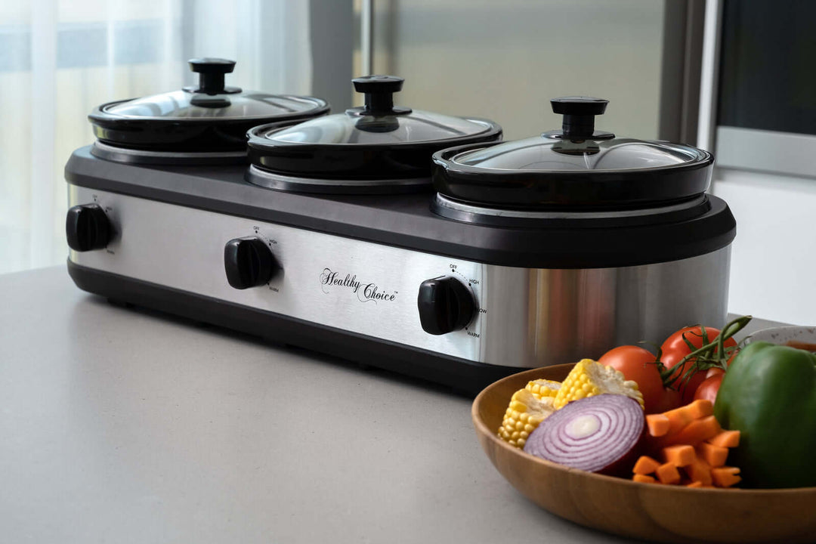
Q1. the depth at the corn cob at column 595, row 383 (millimetres)?
A1. 957 mm.

Q2. Quick one: depth of the three-pot slow cooker at column 418, row 248 (millimetres)?
A2. 1125 mm.

Q3. Which is nearest the camera out of the sliced red onion at column 591, row 434 and the round glass lid with black rim at column 573, row 167?
A3. The sliced red onion.

